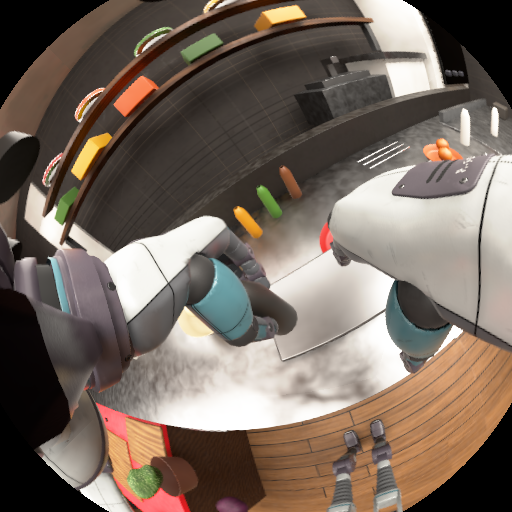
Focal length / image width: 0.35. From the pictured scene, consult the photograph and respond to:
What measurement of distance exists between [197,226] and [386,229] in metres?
0.107

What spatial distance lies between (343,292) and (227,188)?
70.3 centimetres

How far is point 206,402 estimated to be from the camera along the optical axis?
49.3cm

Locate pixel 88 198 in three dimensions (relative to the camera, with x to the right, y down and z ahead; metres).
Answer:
(-2.003, -0.688, 1.372)

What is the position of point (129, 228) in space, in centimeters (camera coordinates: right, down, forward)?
(-160.0, -34.8, 183.8)

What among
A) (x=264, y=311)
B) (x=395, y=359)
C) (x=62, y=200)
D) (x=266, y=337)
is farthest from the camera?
(x=62, y=200)

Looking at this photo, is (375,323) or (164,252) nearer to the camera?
(164,252)

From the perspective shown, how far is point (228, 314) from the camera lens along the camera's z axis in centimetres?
10.3

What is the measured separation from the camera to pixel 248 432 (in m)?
1.012

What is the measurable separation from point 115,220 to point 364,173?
249.0cm

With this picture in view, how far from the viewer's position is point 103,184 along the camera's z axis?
1.356m

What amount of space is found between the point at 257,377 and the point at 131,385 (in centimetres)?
96.9

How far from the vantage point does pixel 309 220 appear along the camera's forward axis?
0.724 metres

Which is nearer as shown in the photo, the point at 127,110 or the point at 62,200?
the point at 127,110

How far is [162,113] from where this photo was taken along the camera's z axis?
1.108m

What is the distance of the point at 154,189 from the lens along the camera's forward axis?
5.327 ft

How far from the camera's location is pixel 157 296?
6.6 cm

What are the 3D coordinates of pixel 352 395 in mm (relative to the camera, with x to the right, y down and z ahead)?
(251, 363, 313)

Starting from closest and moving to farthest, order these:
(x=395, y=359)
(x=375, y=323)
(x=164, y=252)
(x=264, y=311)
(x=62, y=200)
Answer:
(x=164, y=252), (x=264, y=311), (x=395, y=359), (x=375, y=323), (x=62, y=200)

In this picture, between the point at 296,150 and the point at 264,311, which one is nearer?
the point at 264,311

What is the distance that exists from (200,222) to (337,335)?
0.452m

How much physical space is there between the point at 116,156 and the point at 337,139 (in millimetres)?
1970

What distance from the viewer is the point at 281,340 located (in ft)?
1.604
